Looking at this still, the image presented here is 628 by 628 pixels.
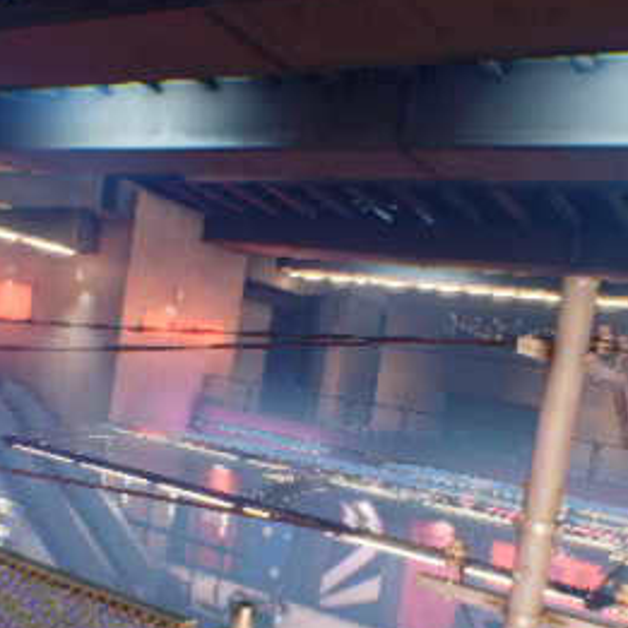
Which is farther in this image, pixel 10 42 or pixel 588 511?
pixel 588 511

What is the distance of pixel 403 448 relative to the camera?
28.1 metres

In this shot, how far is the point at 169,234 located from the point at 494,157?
19892mm

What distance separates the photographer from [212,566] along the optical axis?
32.4 metres

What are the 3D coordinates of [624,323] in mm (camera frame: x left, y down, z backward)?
(-18421, 691, -43945)

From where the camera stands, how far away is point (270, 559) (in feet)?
101

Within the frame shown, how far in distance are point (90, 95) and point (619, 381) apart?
1871 cm

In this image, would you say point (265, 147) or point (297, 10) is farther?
point (265, 147)

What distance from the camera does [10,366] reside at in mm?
35048

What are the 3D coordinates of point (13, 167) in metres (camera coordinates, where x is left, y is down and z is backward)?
(8.74, -4.04, -25.66)

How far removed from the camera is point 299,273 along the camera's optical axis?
127 ft

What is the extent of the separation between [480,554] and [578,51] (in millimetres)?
19450

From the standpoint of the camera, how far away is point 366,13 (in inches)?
421

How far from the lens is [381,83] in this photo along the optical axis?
54.0 feet

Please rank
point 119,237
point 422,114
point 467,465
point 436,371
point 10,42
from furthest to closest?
point 436,371 > point 119,237 > point 467,465 > point 422,114 > point 10,42

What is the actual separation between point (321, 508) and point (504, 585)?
820 cm

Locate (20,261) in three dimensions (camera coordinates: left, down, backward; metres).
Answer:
(12.09, -1.79, -35.50)

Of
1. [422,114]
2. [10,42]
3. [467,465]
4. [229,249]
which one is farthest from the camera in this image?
[229,249]

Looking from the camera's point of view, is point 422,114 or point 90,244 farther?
point 90,244

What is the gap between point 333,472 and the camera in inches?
679

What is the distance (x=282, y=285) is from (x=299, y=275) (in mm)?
962

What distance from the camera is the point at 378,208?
28171mm

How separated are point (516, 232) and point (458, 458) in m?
8.06
